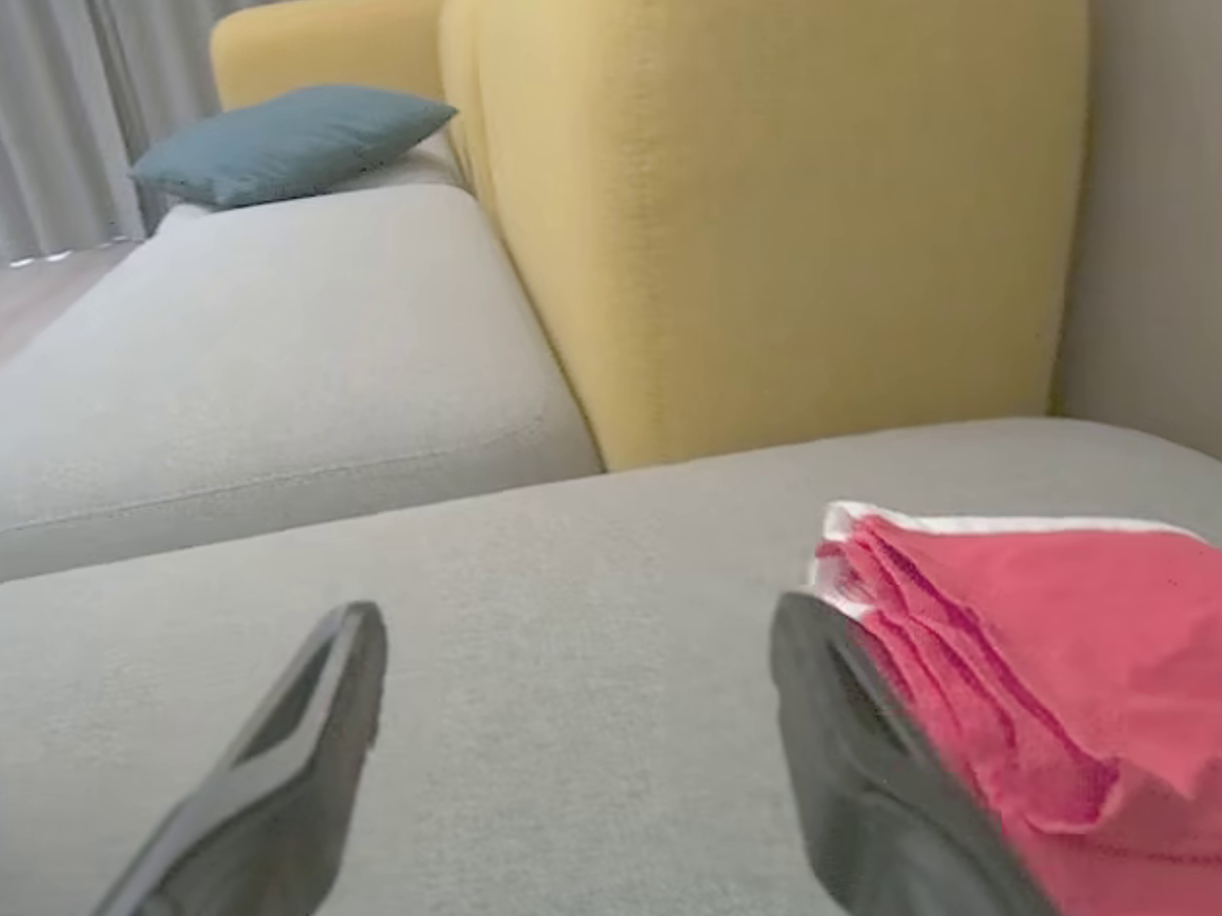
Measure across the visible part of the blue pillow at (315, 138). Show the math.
True span: about 53.5 cm
Endpoints: (156, 188), (435, 101)
Span in pixels = sqrt((435 - 156)^2 + (188 - 101)^2) = 292 px
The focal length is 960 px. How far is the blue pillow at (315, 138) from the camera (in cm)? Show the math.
Depth = focal length * true span / span in pixels = 960 * 53.5 / 292 = 175.9 cm
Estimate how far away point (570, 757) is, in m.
0.317
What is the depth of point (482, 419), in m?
0.707
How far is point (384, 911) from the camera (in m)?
0.273
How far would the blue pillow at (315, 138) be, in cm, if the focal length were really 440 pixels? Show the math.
Depth = focal length * true span / span in pixels = 440 * 53.5 / 292 = 80.6 cm
